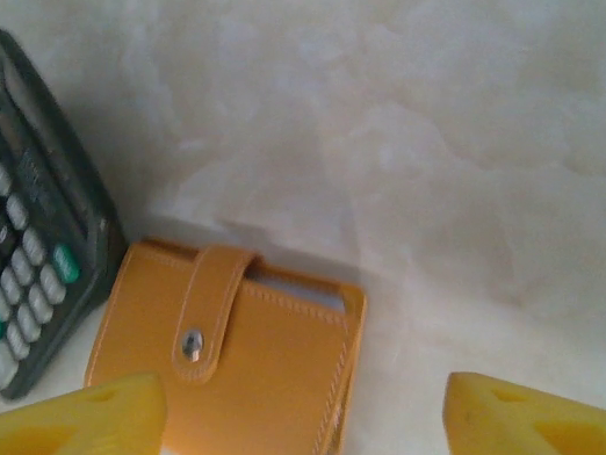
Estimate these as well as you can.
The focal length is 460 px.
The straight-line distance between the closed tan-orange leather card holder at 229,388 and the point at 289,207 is 68 millimeters.
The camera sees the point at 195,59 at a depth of 202 millimeters.
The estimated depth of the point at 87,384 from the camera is 182 millimeters.
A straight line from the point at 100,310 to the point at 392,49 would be 173 millimeters long.
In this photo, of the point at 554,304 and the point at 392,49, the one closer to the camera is the point at 554,304.
